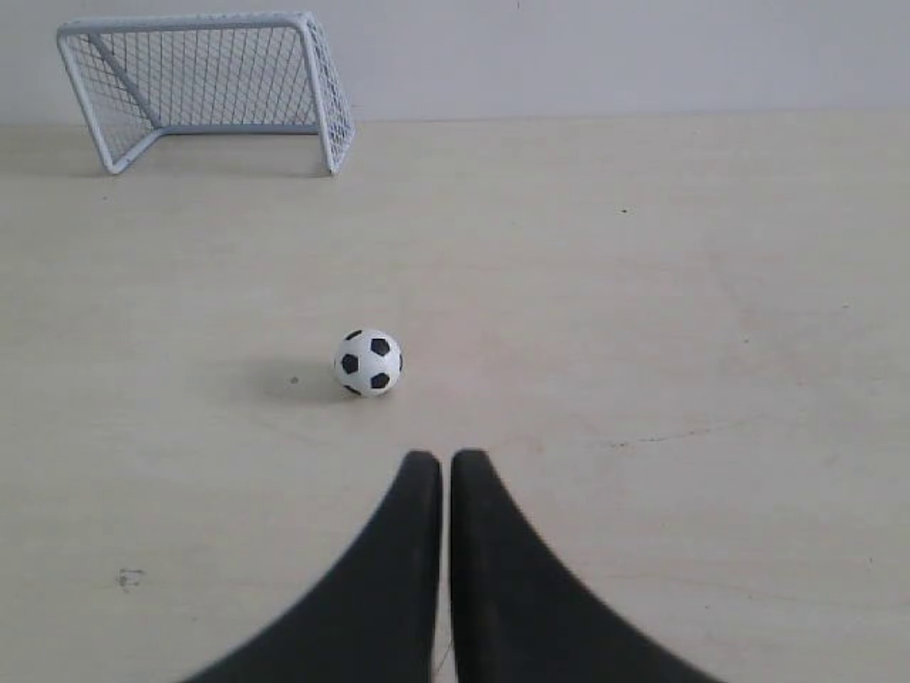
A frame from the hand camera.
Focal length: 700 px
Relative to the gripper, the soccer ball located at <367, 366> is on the left.
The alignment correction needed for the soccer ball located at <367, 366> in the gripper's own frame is 40 millimetres to the left and 77 millimetres down.
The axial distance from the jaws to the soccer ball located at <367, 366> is 222 millimetres.
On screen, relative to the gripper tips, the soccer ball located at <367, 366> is higher.
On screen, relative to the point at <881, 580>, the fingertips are higher.
